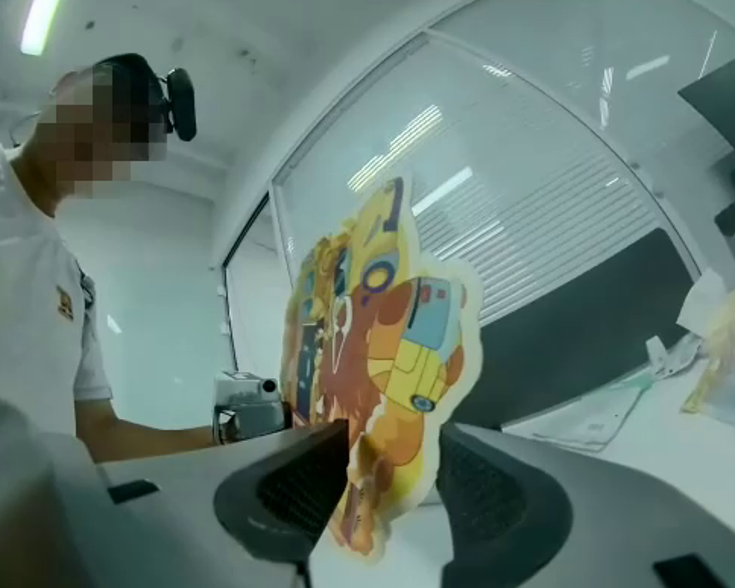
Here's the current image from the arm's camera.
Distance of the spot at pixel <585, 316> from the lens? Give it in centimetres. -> 37.1 cm from the camera.
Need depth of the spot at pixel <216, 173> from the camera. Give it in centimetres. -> I'd estimate 218.5 cm.
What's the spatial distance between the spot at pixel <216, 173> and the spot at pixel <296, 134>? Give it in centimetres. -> Roughly 151.6 cm in a straight line.
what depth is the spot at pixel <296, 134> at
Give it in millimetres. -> Around 1319 mm.
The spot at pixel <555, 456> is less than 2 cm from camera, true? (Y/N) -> N
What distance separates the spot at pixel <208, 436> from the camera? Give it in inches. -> I'd estimate 10.1 in.
